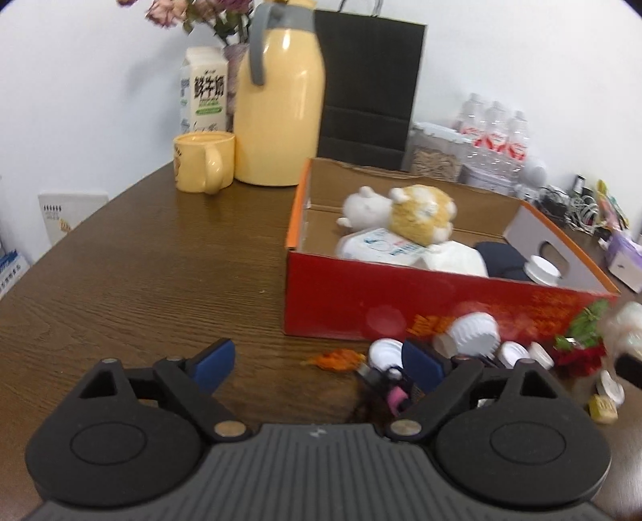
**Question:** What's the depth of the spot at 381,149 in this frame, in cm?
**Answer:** 53.8 centimeters

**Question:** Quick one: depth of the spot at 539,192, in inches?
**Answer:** 23.8 inches

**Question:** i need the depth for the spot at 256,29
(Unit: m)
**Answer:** 0.288 meters

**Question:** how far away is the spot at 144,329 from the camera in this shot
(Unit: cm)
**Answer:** 19.6 centimeters

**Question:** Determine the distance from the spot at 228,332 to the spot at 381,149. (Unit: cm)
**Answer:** 46.8 centimeters

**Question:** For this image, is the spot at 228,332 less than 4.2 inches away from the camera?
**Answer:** no

